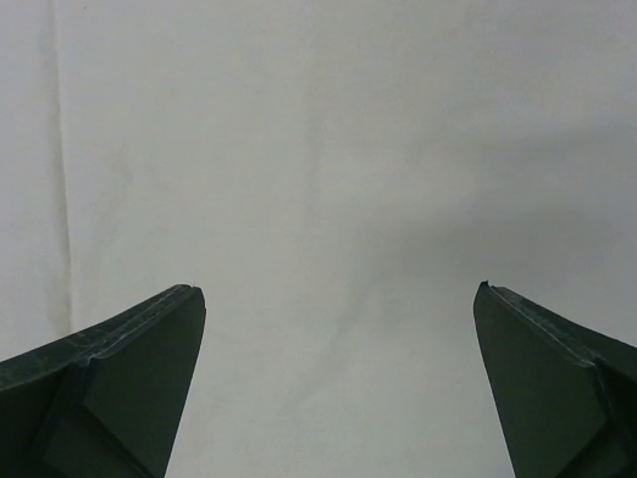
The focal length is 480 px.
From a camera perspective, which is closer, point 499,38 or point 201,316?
point 201,316

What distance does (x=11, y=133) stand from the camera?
0.35m

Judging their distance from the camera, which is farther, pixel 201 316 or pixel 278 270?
pixel 278 270

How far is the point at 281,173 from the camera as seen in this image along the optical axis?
1.075 feet

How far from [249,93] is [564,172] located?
213mm

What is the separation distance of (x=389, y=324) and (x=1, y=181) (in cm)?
30.2

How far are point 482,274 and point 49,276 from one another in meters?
0.31

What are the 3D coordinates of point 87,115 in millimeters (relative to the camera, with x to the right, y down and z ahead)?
(-163, -88, 342)

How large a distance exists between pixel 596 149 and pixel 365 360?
0.21 m

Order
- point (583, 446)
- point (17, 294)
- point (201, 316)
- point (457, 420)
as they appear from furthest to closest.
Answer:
point (17, 294) > point (457, 420) > point (201, 316) > point (583, 446)

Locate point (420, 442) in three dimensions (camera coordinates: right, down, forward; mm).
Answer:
(73, 144, 340)

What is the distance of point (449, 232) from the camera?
317mm

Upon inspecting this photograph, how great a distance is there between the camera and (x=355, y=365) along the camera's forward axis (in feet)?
1.11

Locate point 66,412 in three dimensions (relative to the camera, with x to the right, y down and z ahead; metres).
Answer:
(-0.039, 0.027, 0.077)

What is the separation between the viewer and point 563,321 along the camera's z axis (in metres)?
0.10

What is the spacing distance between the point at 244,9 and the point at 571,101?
0.723ft

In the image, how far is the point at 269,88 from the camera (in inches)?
12.62

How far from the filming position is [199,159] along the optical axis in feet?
1.10

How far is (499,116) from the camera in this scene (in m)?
0.30

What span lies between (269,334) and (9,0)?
29.7 centimetres

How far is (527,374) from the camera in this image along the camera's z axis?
10.4 centimetres

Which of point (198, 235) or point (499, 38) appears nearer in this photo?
point (499, 38)

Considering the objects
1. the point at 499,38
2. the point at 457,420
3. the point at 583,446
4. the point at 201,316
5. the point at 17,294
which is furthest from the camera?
the point at 17,294
